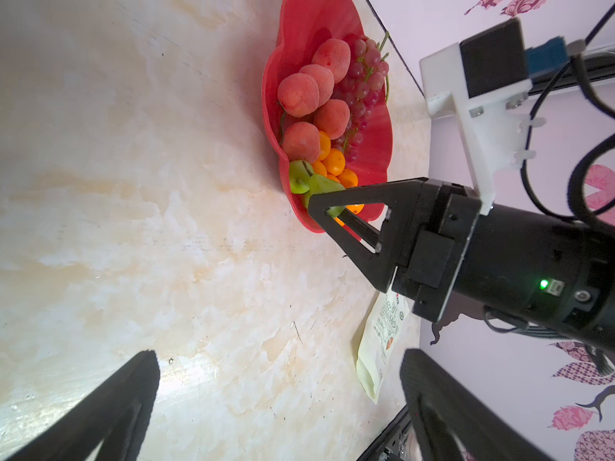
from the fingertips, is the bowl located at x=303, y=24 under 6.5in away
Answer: no
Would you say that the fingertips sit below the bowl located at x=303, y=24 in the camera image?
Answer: Yes.
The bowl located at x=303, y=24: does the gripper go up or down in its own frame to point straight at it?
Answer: Up.
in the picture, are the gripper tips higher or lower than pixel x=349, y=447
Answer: Higher.
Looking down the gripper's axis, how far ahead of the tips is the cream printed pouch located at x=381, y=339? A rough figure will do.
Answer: Approximately 10in.
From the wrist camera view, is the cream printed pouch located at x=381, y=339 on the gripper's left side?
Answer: no
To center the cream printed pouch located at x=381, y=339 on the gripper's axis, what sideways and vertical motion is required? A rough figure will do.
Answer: Right: 7in, down: 11in.
